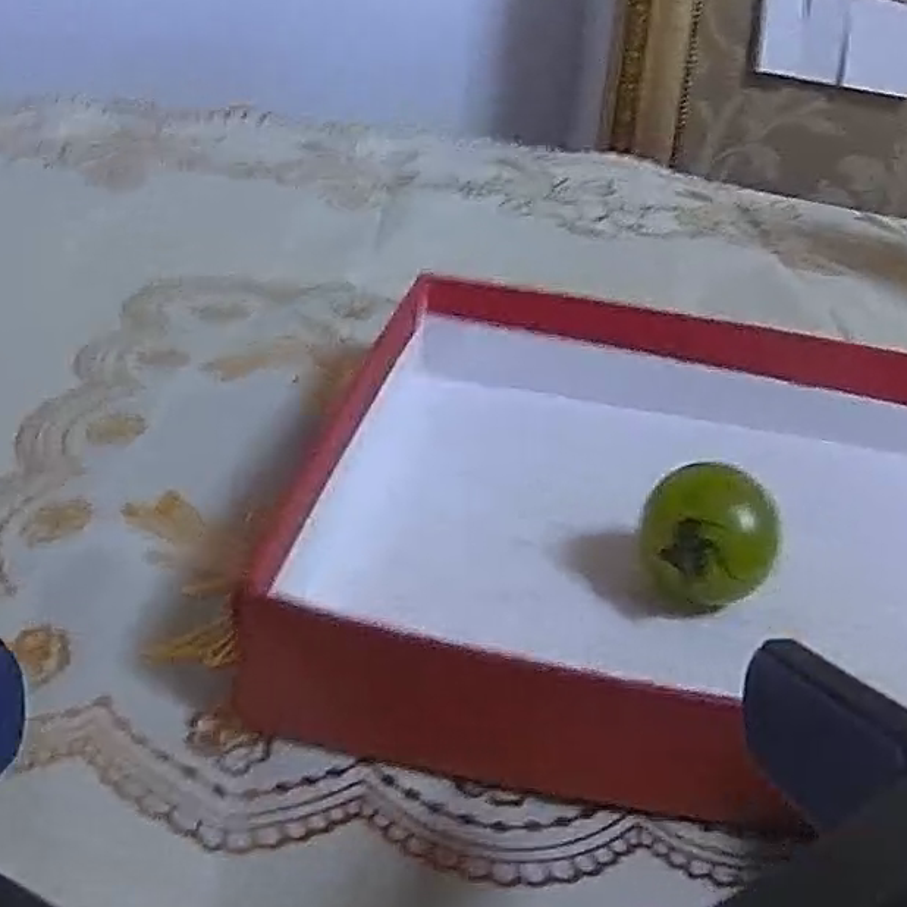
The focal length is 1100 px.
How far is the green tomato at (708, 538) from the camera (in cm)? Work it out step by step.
True size ≈ 3.4 cm
Endpoints: (708, 463), (708, 608)
Size in the image = 608 - 463 = 145 px
Depth = focal length × true size / size in the image = 1100 × 3.4 / 145 = 25.8 cm
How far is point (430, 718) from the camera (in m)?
0.191
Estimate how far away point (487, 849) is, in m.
0.183
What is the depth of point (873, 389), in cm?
33.5
